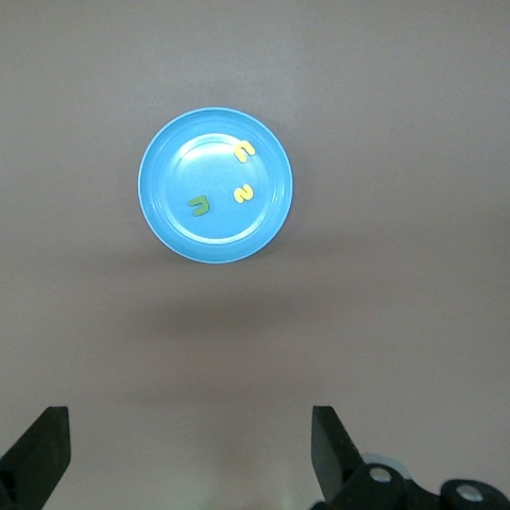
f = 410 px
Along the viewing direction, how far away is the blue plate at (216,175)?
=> 541 millimeters
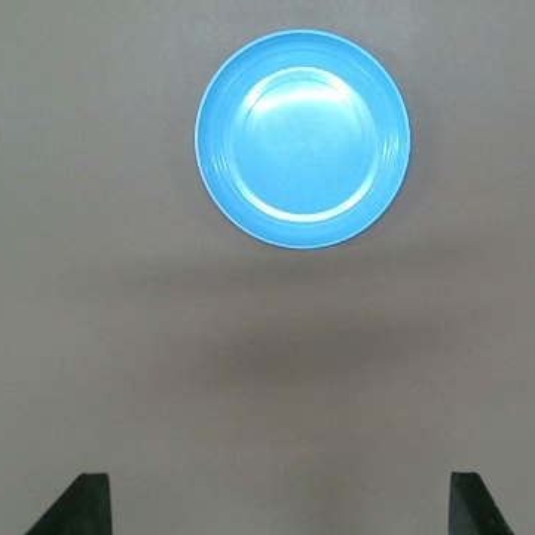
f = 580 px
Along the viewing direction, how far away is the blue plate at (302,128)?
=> 544 millimeters
